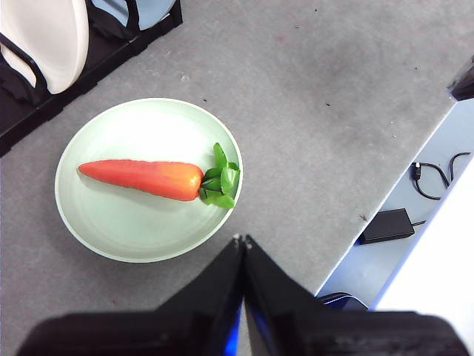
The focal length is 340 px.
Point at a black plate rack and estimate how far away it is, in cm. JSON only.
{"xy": [27, 107], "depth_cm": 41.9}
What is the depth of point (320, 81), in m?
0.48
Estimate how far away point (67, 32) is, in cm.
37.6
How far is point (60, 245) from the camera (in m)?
0.36
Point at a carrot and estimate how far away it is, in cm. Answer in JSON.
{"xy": [168, 179], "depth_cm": 35.6}
